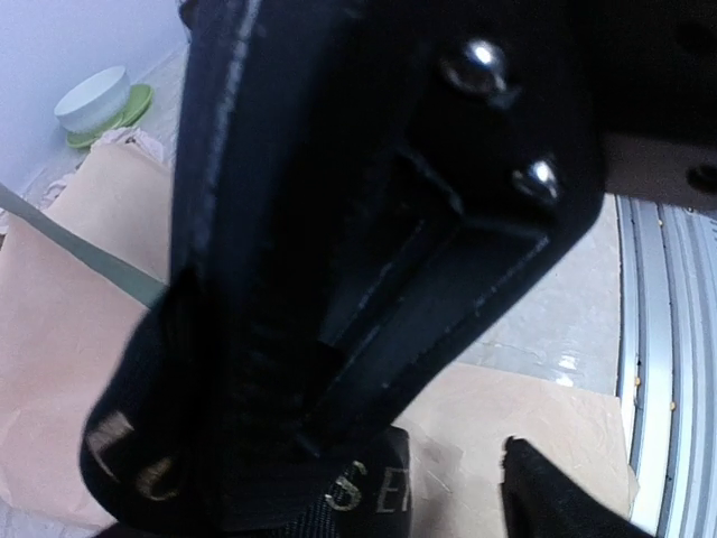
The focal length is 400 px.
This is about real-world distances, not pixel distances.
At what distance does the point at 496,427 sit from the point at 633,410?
0.128 metres

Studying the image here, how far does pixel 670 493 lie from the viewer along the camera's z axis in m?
0.154

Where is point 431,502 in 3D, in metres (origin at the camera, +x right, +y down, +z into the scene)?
(0.026, 0.083, 0.123)

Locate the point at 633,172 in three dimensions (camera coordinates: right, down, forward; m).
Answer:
(0.044, -0.016, 0.052)

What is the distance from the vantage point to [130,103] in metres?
0.460

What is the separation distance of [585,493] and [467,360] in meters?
0.165

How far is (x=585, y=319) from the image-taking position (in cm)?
23.1

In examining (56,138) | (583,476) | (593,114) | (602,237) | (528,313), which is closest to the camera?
(593,114)

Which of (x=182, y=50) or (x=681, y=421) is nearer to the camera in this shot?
(x=681, y=421)

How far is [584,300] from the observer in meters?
0.239

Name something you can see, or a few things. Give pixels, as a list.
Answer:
- ribbon (363,493)
- green strip (78,249)

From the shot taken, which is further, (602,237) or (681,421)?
(602,237)

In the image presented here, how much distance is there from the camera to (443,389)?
0.150 meters

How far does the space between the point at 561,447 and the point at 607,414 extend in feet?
0.092

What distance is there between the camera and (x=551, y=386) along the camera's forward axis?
5.84 inches

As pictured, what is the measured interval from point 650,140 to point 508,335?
0.202 metres

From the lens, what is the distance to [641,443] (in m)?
0.177

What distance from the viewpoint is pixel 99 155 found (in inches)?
9.43
